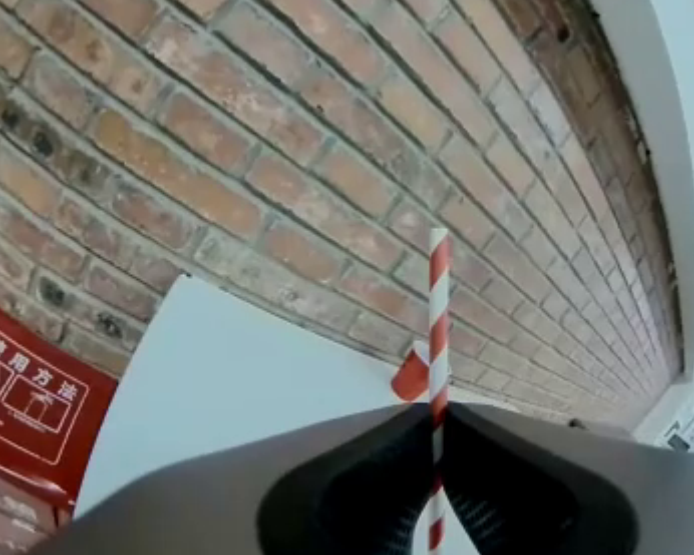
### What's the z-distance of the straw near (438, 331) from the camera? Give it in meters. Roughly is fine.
0.11 m

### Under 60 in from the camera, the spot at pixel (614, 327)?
yes

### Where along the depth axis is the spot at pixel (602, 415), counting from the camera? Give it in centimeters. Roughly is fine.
122 cm

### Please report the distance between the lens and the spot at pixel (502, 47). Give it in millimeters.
345 mm

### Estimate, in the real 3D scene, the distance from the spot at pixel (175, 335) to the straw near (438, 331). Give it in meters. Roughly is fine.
0.31 m

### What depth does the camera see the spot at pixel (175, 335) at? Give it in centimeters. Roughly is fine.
32 cm

